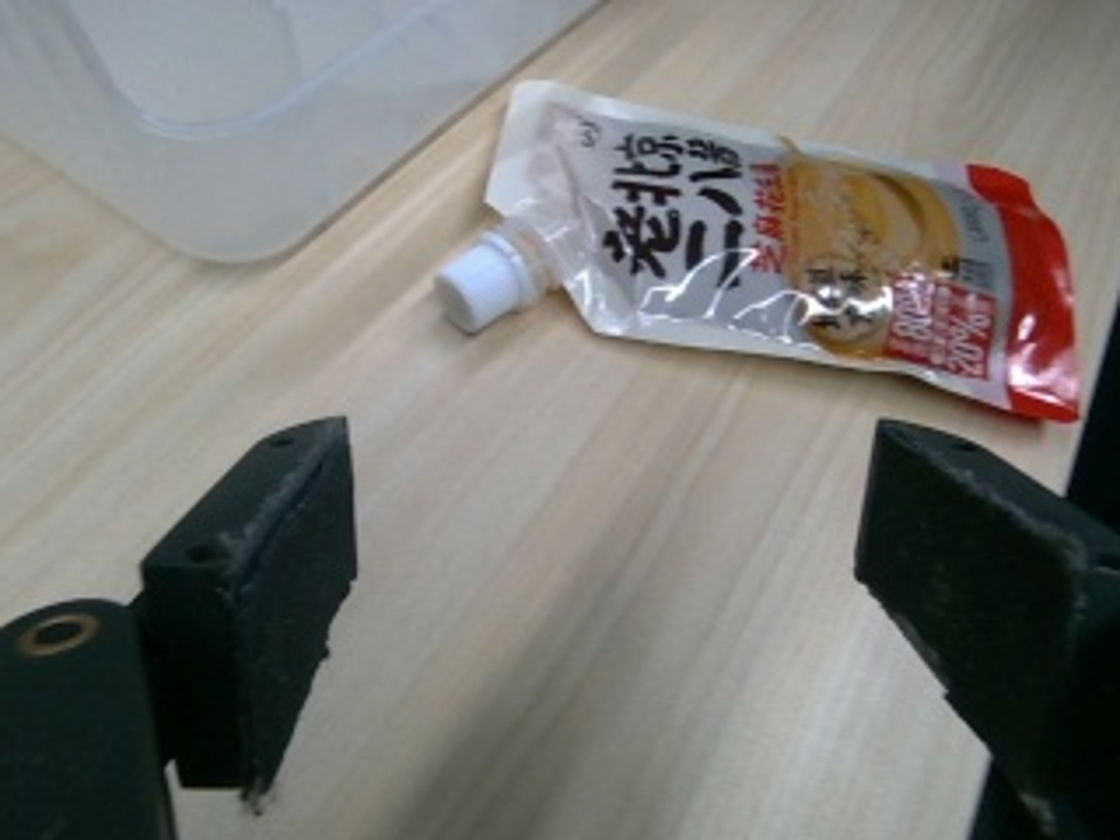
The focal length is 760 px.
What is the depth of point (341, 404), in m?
0.177
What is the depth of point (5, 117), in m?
0.192
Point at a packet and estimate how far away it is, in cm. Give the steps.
Position in the image: (726, 239)
Edges: (492, 204), (1070, 292)
Apparent size = √((1070 - 492)² + (292 - 204)²) = 585 px
Actual size ≈ 15.5 cm
Distance from the camera = focal length · actual size / apparent size = 760 · 15.5 / 585 = 20.1 cm
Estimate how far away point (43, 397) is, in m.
0.169
